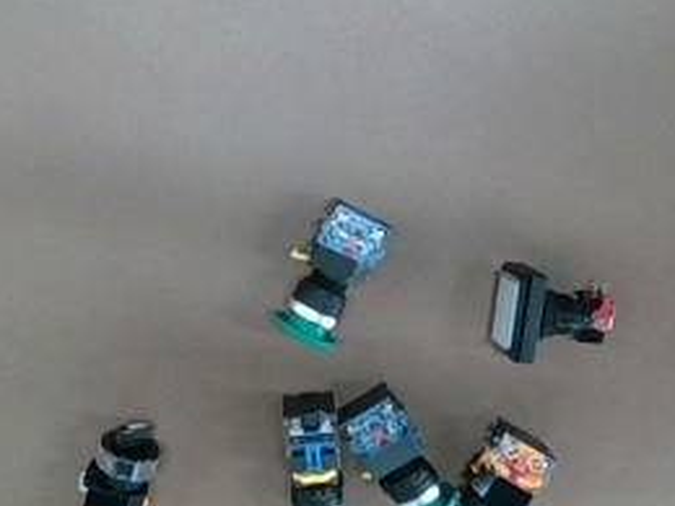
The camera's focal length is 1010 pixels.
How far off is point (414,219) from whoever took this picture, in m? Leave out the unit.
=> 0.57
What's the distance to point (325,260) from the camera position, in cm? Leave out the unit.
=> 55
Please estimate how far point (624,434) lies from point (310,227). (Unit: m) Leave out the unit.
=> 0.22
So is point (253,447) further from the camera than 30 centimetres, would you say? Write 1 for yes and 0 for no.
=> 1
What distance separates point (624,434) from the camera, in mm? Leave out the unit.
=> 604
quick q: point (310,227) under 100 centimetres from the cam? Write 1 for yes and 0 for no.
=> 1
